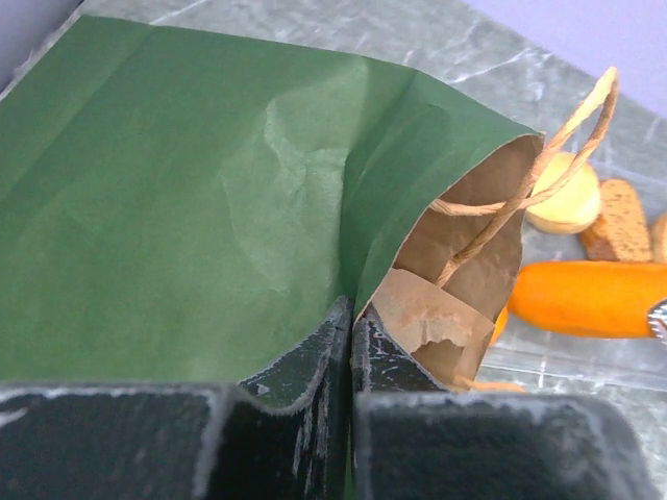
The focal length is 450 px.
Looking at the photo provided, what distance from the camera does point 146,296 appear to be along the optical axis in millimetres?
246

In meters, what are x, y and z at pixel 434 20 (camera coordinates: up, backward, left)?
(0.269, -0.516, -0.118)

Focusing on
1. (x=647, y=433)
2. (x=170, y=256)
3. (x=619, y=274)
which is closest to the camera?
(x=170, y=256)

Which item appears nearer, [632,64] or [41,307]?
[41,307]

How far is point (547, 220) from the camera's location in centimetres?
41.3

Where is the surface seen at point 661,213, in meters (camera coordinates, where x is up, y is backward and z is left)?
(0.045, -0.508, -0.397)

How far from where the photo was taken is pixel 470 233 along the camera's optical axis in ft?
0.556

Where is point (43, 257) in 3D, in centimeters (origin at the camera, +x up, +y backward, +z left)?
(-0.4, -26.1, 15.9)

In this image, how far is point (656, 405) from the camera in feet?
1.367

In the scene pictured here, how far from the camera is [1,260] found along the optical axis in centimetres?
26.2

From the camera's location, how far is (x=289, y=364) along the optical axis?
9.2 cm

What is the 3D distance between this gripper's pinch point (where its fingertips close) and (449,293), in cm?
5.1

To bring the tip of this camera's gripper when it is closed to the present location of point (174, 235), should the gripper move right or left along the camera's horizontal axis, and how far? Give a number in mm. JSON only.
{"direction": "left", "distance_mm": 91}

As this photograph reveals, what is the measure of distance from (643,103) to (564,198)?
29.5cm

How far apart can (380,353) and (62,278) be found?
22.5 centimetres

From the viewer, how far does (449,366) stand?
0.184 metres

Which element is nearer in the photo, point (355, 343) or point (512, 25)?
point (355, 343)

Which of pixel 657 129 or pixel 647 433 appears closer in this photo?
pixel 647 433

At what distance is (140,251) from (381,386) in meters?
0.206

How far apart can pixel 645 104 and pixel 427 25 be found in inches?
12.68

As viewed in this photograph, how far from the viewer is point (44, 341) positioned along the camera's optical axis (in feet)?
0.820

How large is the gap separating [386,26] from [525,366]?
385mm

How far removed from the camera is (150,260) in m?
0.248

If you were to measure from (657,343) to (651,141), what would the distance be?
0.895 feet

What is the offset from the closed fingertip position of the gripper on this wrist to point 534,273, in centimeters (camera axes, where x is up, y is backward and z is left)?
(-0.3, -24.2, -17.4)

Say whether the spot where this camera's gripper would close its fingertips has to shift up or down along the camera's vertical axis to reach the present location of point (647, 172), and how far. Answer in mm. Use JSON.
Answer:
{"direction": "up", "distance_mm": 116}

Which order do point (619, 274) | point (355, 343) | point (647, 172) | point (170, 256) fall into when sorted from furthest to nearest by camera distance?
point (647, 172)
point (619, 274)
point (170, 256)
point (355, 343)
